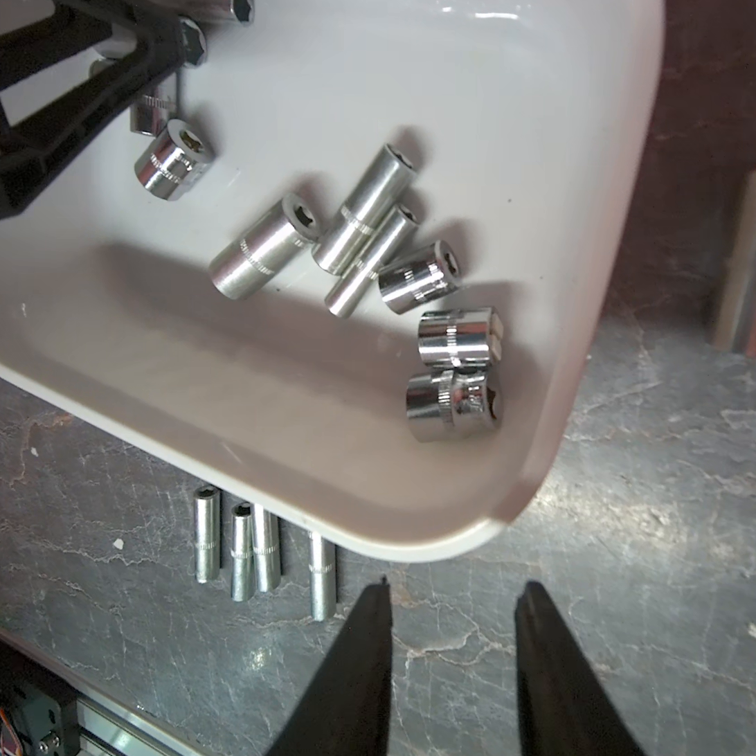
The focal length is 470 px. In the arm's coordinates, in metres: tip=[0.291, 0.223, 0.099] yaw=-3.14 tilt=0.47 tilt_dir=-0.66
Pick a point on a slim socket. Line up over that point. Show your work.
Slim socket: at (397, 230)
Where the gripper would land: (489, 540)
Gap right in the picture ≈ -0.052 m
Gap up in the picture ≈ 0.076 m
Picture right, in the arm's axes = (cos(yaw), sin(yaw)) = (cos(-3.14), sin(-3.14)) = (-1.000, -0.002)
Picture up, in the arm's axes = (-sin(yaw), cos(yaw)) = (0.002, -1.000)
Move = gap right × picture right + gap up × picture up = -0.052 × (-1.000, -0.002) + 0.076 × (0.002, -1.000) = (0.052, -0.076) m
Target = tip + move = (0.291, 0.223) + (0.052, -0.076) = (0.343, 0.147) m
Length of the move = √(0.052² + (-0.076)²) = 0.092 m
Lined up already (within 0.02 m)? 0.092 ≥ 0.02, so no
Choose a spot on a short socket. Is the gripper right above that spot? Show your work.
Short socket: at (286, 230)
Where the gripper would land: (489, 540)
Gap right in the picture ≈ -0.098 m
Gap up in the picture ≈ 0.076 m
Picture right, in the arm's axes = (cos(yaw), sin(yaw)) = (cos(-3.14), sin(-3.14)) = (-1.000, -0.002)
Picture up, in the arm's axes = (-sin(yaw), cos(yaw)) = (0.002, -1.000)
Move = gap right × picture right + gap up × picture up = -0.098 × (-1.000, -0.002) + 0.076 × (0.002, -1.000) = (0.098, -0.076) m
Target = tip + move = (0.291, 0.223) + (0.098, -0.076) = (0.389, 0.147) m
Length of the move = √(0.098² + (-0.076)²) = 0.124 m
Lined up (within 0.02 m)? 0.124 ≥ 0.02, so no
